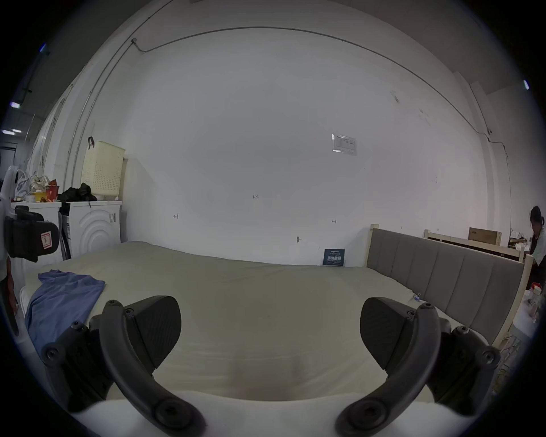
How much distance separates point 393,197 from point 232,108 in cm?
158.0

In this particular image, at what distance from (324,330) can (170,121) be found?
176.7cm

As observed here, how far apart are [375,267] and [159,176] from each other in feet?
6.008

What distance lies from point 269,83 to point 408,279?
68.43 inches

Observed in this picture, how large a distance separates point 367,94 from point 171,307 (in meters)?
1.932

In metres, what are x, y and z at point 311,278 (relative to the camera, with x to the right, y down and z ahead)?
(0.224, 0.348, 0.888)

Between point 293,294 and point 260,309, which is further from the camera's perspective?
point 293,294

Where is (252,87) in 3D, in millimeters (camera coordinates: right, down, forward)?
(-179, -1124, 1081)

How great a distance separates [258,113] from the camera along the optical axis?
3.622 ft

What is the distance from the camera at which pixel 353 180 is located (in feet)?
3.826

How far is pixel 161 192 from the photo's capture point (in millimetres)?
1128

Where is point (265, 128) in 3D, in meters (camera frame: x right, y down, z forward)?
(-0.056, -0.697, 1.117)

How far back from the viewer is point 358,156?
115.4 centimetres

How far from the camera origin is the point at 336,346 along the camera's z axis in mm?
351

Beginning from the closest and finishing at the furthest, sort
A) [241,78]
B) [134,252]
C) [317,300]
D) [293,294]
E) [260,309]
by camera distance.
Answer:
1. [260,309]
2. [317,300]
3. [293,294]
4. [134,252]
5. [241,78]

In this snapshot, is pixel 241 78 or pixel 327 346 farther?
pixel 241 78

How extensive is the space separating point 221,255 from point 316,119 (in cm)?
131.8

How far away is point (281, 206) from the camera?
3.815 feet

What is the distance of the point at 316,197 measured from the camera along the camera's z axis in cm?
116.7

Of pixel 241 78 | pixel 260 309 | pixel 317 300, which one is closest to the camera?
pixel 260 309

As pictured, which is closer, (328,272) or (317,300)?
(317,300)

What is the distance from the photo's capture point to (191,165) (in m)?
1.121

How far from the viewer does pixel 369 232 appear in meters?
1.165
